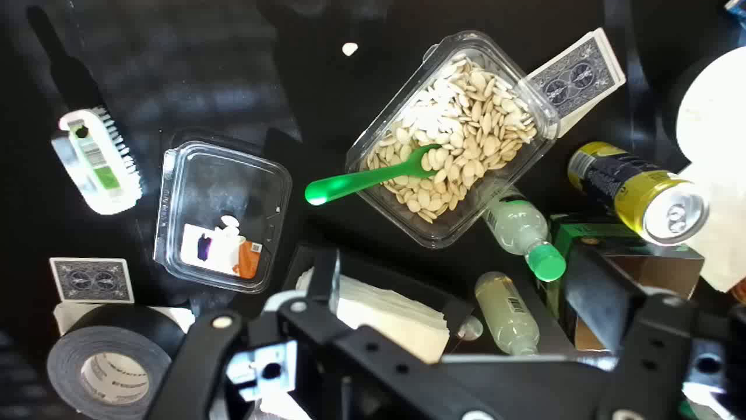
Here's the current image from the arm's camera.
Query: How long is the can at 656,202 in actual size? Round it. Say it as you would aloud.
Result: fourteen centimetres
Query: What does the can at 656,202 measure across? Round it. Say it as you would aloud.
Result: five centimetres
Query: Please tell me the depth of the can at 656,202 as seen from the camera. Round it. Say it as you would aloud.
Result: thirty-five centimetres
